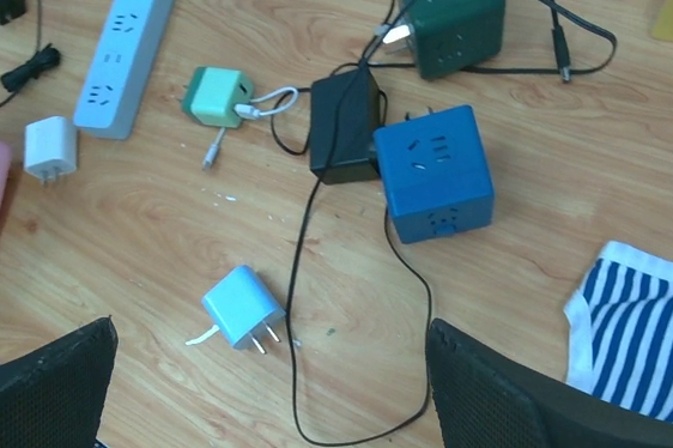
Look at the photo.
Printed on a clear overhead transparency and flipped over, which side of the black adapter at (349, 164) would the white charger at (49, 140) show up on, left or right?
Right
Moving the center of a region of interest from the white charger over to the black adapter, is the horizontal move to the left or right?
Right
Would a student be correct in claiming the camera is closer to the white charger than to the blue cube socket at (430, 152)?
No
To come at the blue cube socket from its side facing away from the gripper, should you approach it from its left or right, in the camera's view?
Right
